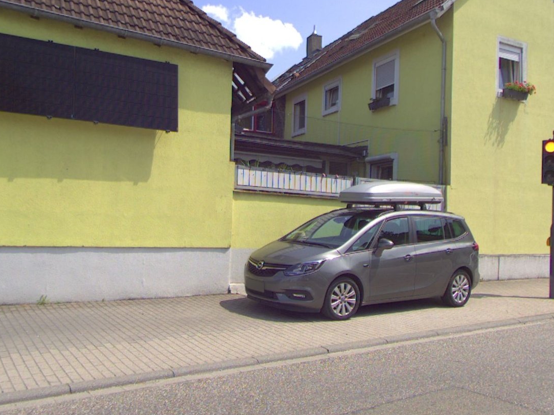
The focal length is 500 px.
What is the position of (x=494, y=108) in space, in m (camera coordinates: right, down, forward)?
(5.33, -2.36, 13.20)

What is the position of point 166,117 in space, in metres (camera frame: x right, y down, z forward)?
(-1.84, -1.43, 8.22)

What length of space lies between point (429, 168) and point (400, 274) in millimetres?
5193

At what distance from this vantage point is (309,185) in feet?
33.7

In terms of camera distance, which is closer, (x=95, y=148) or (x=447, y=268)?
(x=95, y=148)

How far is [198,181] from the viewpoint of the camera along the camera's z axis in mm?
8810

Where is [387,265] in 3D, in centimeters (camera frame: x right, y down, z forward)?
(171, 87, 818)

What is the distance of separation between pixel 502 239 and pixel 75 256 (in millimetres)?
10475

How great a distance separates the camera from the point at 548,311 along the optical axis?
357 inches

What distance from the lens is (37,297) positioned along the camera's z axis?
7.36 metres

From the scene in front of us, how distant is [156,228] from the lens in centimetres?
838

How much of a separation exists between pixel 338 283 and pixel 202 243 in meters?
2.58

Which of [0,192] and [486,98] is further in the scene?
[486,98]

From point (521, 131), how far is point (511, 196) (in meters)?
1.66

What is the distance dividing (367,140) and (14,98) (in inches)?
405

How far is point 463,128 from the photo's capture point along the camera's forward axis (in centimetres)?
1265

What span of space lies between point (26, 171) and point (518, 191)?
11880 millimetres

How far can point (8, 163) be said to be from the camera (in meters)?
7.11

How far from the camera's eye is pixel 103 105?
7723 mm

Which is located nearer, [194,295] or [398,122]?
[194,295]

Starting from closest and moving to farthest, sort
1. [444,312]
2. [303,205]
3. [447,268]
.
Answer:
[444,312], [447,268], [303,205]

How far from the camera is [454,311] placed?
8.52 m

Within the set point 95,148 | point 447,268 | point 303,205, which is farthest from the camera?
point 303,205
